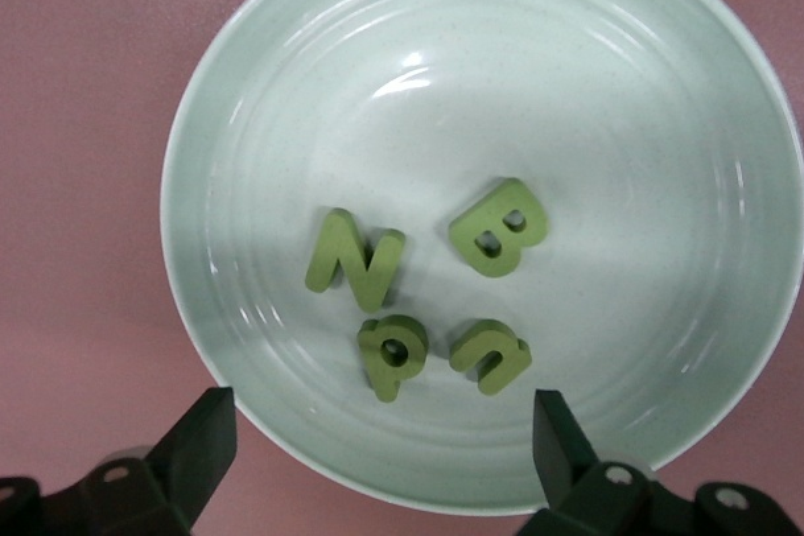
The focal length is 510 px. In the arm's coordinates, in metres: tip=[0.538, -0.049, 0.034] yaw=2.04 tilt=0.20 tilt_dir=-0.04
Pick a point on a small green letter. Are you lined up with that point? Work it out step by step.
Small green letter: at (392, 343)
Where the gripper would land: (395, 371)
Gap right in the picture: about -0.002 m
Gap up in the picture: about 0.009 m
Picture right, in the arm's axes = (cos(yaw), sin(yaw)) = (cos(2.04), sin(2.04)) = (-0.452, 0.892)
Picture up, in the arm's axes = (-sin(yaw), cos(yaw)) = (-0.892, -0.452)
Move = gap right * picture right + gap up * picture up = -0.002 * (-0.452, 0.892) + 0.009 * (-0.892, -0.452) = (-0.007, -0.006) m
Goal = tip + move = (0.538, -0.049) + (-0.007, -0.006) = (0.531, -0.055) m
Distance to move = sqrt((-0.007)^2 + (-0.006)^2) = 0.009 m
Lined up (within 0.02 m)? 0.009 < 0.02, so yes
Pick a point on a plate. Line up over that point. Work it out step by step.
Plate: at (448, 53)
Where the gripper would land: (395, 371)
Gap right in the picture: about 0.020 m
Gap up in the picture: about 0.113 m
Picture right, in the arm's axes = (cos(yaw), sin(yaw)) = (cos(2.04), sin(2.04)) = (-0.452, 0.892)
Picture up, in the arm's axes = (-sin(yaw), cos(yaw)) = (-0.892, -0.452)
Move = gap right * picture right + gap up * picture up = 0.020 * (-0.452, 0.892) + 0.113 * (-0.892, -0.452) = (-0.110, -0.033) m
Goal = tip + move = (0.538, -0.049) + (-0.110, -0.033) = (0.428, -0.082) m
Distance to move = sqrt((-0.110)^2 + (-0.033)^2) = 0.115 m
Lined up to begin with (within 0.02 m)? 0.115 >= 0.02, so no
